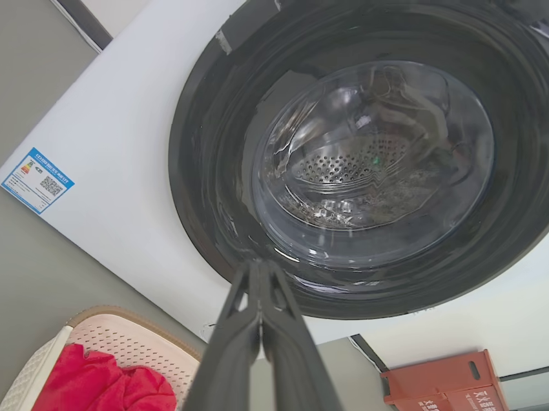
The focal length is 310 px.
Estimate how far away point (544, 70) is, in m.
0.26
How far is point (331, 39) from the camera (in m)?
0.27
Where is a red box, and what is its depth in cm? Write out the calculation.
Pixel: (446, 388)
Edges: (384, 401), (499, 383)
Size in the image = sqrt((499 - 384)^2 + (401 - 383)^2) = 116 px
Actual size: about 43.9 cm
Depth = focal length * actual size / size in the image = 310 * 43.9 / 116 = 117.3 cm
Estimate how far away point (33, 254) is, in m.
0.47
